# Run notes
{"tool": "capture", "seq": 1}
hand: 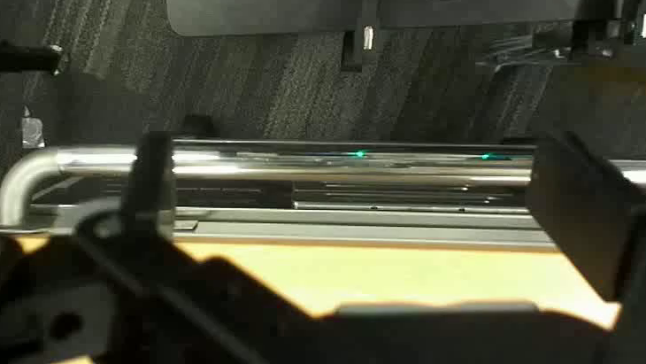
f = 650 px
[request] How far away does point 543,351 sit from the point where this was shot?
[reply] Its depth is about 9.5 cm.
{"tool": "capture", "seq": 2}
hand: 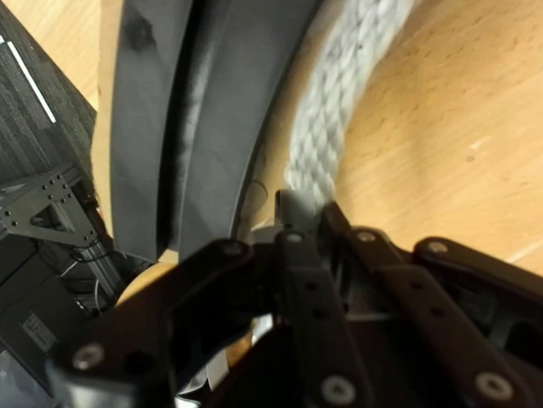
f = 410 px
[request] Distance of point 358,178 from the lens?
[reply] I'd say 23.1 cm.
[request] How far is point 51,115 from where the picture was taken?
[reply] Its depth is about 131.9 cm.
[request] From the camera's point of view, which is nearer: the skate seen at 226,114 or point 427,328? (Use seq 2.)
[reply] Point 427,328 is nearer the lens.
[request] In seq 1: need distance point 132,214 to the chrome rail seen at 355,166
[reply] The distance is about 41.0 cm.
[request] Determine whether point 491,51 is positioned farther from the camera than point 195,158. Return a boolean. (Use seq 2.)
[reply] True
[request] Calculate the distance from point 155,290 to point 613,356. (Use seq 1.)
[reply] ~6.1 cm
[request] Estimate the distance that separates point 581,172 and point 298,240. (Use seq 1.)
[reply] They're about 34.9 cm apart.
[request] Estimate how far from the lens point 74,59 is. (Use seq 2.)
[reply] 24.0 cm, roughly.
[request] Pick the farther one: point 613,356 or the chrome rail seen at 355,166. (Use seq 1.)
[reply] The chrome rail seen at 355,166 sits farther back.
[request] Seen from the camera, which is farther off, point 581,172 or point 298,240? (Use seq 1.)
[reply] The farther one is point 298,240.
